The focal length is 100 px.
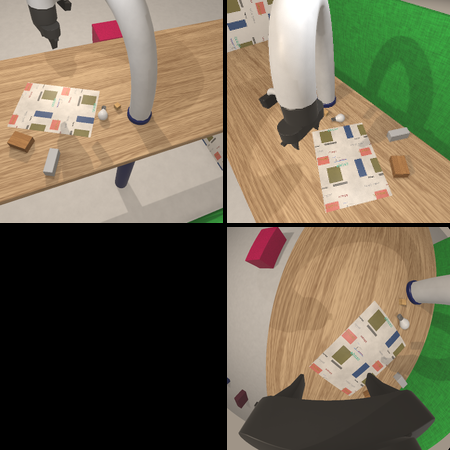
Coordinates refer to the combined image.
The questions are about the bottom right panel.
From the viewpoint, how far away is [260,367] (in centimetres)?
123.9

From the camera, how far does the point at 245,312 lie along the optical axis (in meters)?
1.000

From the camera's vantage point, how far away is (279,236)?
62.3cm

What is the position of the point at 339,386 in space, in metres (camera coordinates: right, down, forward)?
(0.008, 0.179, 0.353)

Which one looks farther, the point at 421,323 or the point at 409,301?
the point at 421,323

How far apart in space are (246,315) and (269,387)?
1338 millimetres

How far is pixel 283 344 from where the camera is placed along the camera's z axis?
29.5 cm

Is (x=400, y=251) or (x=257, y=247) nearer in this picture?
(x=400, y=251)

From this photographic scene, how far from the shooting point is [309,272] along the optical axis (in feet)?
0.809

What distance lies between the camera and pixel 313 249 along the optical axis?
226mm

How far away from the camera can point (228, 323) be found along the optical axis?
38.82 inches

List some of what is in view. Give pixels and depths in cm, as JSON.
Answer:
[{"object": "bulb", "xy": [403, 322], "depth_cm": 28.0}, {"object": "block", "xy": [402, 302], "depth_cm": 27.3}]

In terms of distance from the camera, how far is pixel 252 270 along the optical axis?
2.790 feet

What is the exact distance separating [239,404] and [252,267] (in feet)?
8.539

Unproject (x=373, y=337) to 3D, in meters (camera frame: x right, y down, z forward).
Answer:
(0.112, -0.004, 0.314)

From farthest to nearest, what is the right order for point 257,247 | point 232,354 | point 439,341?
point 232,354 → point 257,247 → point 439,341

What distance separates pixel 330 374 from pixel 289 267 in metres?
0.377

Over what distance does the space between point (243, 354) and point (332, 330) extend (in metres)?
1.796
